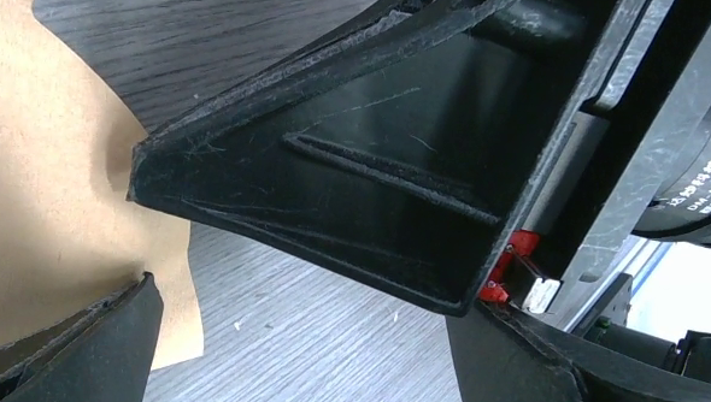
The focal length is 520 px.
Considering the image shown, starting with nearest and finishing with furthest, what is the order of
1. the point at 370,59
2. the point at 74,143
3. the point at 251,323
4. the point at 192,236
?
the point at 370,59 < the point at 74,143 < the point at 192,236 < the point at 251,323

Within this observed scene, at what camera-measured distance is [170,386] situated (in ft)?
0.523

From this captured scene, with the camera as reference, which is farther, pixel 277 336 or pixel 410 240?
pixel 277 336

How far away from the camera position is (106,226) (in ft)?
0.442

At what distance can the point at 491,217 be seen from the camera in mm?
111

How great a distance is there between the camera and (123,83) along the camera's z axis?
0.133 meters

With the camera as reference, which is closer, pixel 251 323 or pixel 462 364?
pixel 462 364

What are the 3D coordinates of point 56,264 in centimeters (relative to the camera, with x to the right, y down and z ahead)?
(-7.7, 1.6, 12.7)

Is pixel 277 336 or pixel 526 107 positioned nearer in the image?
pixel 526 107

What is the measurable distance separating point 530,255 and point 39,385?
104 millimetres

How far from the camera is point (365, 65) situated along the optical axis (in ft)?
0.334

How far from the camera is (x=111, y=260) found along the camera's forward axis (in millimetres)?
138

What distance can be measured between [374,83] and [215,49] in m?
0.066

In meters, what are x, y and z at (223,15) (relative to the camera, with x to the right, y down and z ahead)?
(-0.039, -0.054, 0.152)

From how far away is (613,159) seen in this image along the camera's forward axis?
110 mm

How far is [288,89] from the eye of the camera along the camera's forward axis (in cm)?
10.5

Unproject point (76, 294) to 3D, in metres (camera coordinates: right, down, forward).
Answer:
(-0.074, 0.025, 0.132)

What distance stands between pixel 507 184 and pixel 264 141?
0.168ft

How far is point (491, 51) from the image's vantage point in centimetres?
10.8

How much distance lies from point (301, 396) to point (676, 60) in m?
0.171

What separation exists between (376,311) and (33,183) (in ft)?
0.510

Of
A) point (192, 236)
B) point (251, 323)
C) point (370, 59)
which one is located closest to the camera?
point (370, 59)

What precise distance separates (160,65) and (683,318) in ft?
2.635
